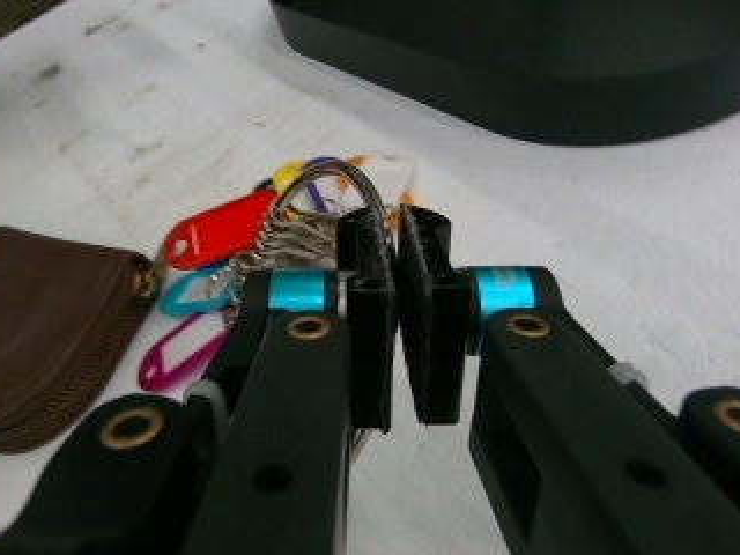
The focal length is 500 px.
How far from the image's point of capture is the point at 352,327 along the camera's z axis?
8.6 centimetres

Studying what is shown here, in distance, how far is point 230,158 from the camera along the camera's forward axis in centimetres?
25.5

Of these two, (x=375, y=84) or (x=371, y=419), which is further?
(x=375, y=84)

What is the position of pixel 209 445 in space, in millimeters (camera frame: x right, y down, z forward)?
(-21, 22, 64)

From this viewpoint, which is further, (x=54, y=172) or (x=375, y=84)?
(x=54, y=172)

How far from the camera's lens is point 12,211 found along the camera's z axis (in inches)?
11.22

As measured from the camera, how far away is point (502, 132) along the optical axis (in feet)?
0.685

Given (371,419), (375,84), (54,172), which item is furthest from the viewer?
(54,172)

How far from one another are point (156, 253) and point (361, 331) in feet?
0.556

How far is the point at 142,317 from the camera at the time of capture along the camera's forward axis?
0.196 metres

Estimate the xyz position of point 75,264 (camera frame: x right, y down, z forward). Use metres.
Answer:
(-0.116, -0.005, 0.192)

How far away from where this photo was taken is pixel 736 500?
5.6cm

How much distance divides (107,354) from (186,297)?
0.116ft

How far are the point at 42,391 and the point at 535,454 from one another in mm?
162

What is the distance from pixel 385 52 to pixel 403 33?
6.0 cm

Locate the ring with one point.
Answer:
(336, 183)

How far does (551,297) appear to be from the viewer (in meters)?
0.090

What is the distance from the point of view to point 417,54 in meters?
0.214
